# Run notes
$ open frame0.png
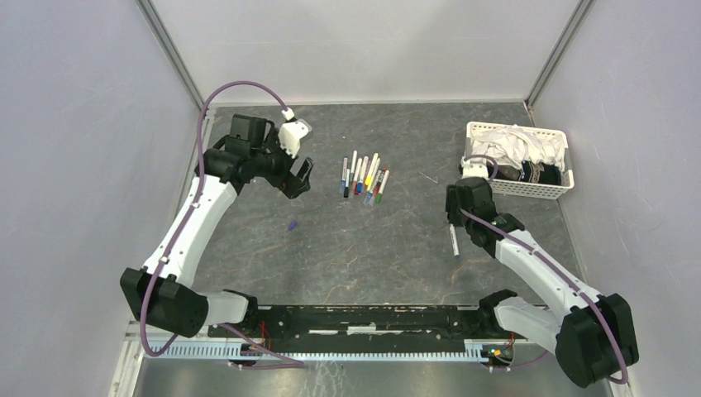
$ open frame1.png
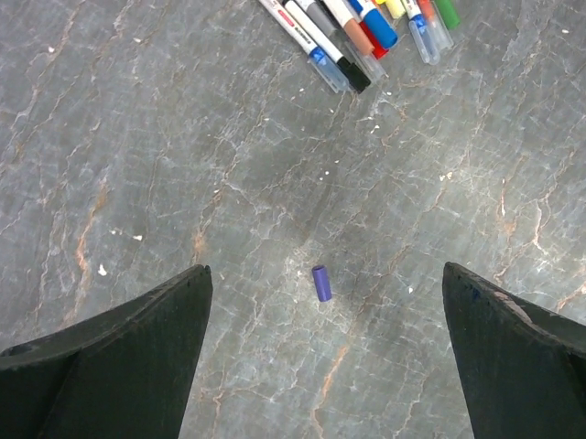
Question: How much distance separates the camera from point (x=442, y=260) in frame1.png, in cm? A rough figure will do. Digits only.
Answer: 35

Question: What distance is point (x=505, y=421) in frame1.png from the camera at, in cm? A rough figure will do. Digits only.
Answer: 9

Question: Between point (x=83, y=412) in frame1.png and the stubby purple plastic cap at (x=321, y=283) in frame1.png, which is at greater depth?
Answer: stubby purple plastic cap at (x=321, y=283) in frame1.png

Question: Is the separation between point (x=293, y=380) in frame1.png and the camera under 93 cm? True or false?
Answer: True.

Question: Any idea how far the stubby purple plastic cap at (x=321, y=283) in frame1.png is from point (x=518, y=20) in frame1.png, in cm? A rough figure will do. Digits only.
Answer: 29

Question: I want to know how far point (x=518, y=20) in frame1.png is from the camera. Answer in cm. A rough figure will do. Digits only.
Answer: 33

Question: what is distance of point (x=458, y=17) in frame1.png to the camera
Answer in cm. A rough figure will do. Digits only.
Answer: 33

